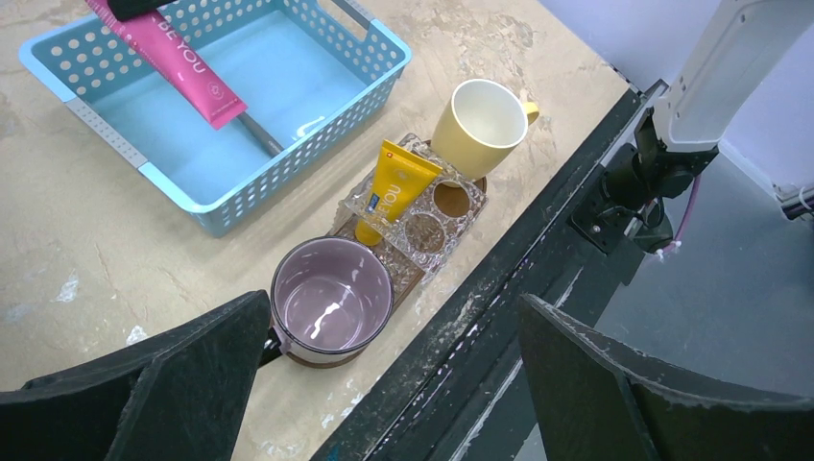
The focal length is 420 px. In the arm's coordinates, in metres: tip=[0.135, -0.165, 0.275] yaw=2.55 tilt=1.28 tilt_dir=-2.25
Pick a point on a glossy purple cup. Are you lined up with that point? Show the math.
Glossy purple cup: at (331, 283)
Going straight down, the gripper lands at: (322, 376)
Offset right in the picture ~ -0.002 m
Offset up in the picture ~ 0.077 m
Picture right, in the arm's axes = (cos(yaw), sin(yaw)) = (cos(2.55), sin(2.55)) = (-0.830, 0.558)
Picture up, in the arm's axes = (-sin(yaw), cos(yaw)) = (-0.558, -0.830)
Move = offset right * picture right + offset up * picture up = -0.002 * (-0.830, 0.558) + 0.077 * (-0.558, -0.830) = (-0.041, -0.065) m
New position = tip + move = (0.135, -0.165) + (-0.041, -0.065) = (0.094, -0.230) m
Length of the move = sqrt((-0.041)**2 + (-0.065)**2) = 0.077 m
Lined up (within 0.02 m)? 0.077 >= 0.02, so no
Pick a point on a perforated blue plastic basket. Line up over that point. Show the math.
Perforated blue plastic basket: at (312, 77)
Going straight down, the gripper lands at: (322, 376)
Offset right in the picture ~ -0.046 m
Offset up in the picture ~ 0.348 m
Picture right, in the arm's axes = (cos(yaw), sin(yaw)) = (cos(2.55), sin(2.55)) = (-0.830, 0.558)
Picture up, in the arm's axes = (-sin(yaw), cos(yaw)) = (-0.558, -0.830)
Move = offset right * picture right + offset up * picture up = -0.046 * (-0.830, 0.558) + 0.348 * (-0.558, -0.830) = (-0.156, -0.315) m
New position = tip + move = (0.135, -0.165) + (-0.156, -0.315) = (-0.021, -0.480) m
Length of the move = sqrt((-0.156)**2 + (-0.315)**2) = 0.352 m
Already lined up (within 0.02 m)? 0.352 >= 0.02, so no
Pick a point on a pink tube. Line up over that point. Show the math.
Pink tube: at (148, 33)
Going straight down, the gripper lands at: (322, 376)
Offset right in the picture ~ -0.159 m
Offset up in the picture ~ 0.216 m
Picture right, in the arm's axes = (cos(yaw), sin(yaw)) = (cos(2.55), sin(2.55)) = (-0.830, 0.558)
Picture up, in the arm's axes = (-sin(yaw), cos(yaw)) = (-0.558, -0.830)
Move = offset right * picture right + offset up * picture up = -0.159 * (-0.830, 0.558) + 0.216 * (-0.558, -0.830) = (0.011, -0.268) m
New position = tip + move = (0.135, -0.165) + (0.011, -0.268) = (0.146, -0.433) m
Length of the move = sqrt(0.011**2 + (-0.268)**2) = 0.268 m
Already lined up (within 0.02 m)? 0.268 >= 0.02, so no
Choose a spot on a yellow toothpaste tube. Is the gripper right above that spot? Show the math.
Yellow toothpaste tube: at (405, 173)
Going straight down, the gripper lands at: (322, 376)
Offset right in the picture ~ 0.034 m
Offset up in the picture ~ 0.127 m
Picture right, in the arm's axes = (cos(yaw), sin(yaw)) = (cos(2.55), sin(2.55)) = (-0.830, 0.558)
Picture up, in the arm's axes = (-sin(yaw), cos(yaw)) = (-0.558, -0.830)
Move = offset right * picture right + offset up * picture up = 0.034 * (-0.830, 0.558) + 0.127 * (-0.558, -0.830) = (-0.099, -0.086) m
New position = tip + move = (0.135, -0.165) + (-0.099, -0.086) = (0.036, -0.251) m
Length of the move = sqrt((-0.099)**2 + (-0.086)**2) = 0.131 m
Lined up (within 0.02 m)? 0.131 >= 0.02, so no
